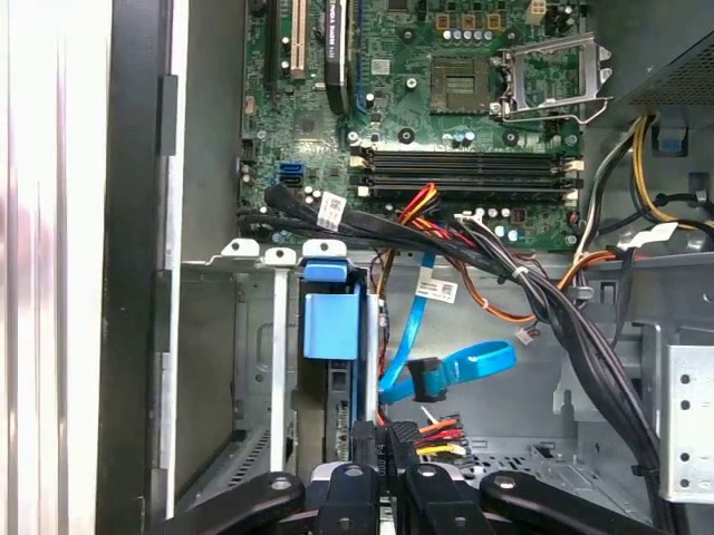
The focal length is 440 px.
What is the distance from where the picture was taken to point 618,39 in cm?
28.1

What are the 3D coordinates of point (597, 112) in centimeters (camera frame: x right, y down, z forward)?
(16.2, -10.7, 29.3)

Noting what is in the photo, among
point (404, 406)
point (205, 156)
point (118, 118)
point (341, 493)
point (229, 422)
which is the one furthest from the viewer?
point (404, 406)

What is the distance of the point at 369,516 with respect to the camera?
0.09 meters

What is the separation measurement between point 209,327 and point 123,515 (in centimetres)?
12.8

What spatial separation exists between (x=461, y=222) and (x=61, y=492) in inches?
14.29

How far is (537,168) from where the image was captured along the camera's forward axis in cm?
30.9

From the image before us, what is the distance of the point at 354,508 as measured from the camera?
9.3cm

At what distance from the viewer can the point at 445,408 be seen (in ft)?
1.08

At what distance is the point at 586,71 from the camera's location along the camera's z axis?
295mm

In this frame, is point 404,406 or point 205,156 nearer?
point 205,156

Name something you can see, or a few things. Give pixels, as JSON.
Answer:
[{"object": "blue cable", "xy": [459, 366]}]

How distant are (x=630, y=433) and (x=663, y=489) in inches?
1.19

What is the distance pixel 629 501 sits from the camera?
25.2 centimetres

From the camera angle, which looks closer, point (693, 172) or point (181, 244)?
point (181, 244)

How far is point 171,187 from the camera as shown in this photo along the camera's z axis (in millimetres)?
171

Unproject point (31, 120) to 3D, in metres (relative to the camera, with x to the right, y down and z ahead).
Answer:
(-0.254, -0.120, 0.345)

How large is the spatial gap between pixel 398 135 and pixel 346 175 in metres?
0.05
